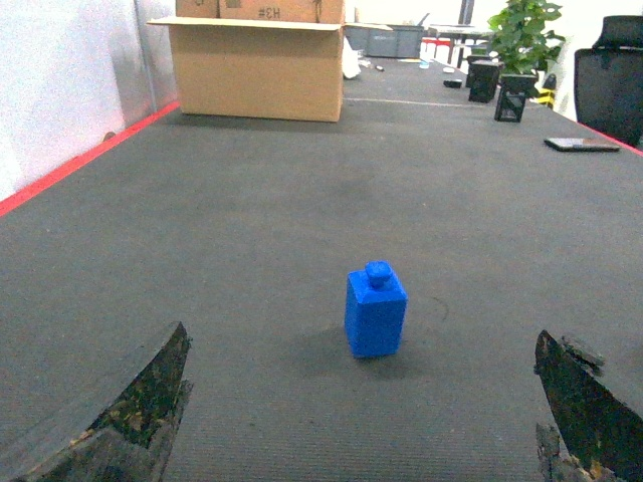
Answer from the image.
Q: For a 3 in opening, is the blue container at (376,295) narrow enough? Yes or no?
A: yes
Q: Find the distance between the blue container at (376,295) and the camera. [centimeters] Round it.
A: 36 cm
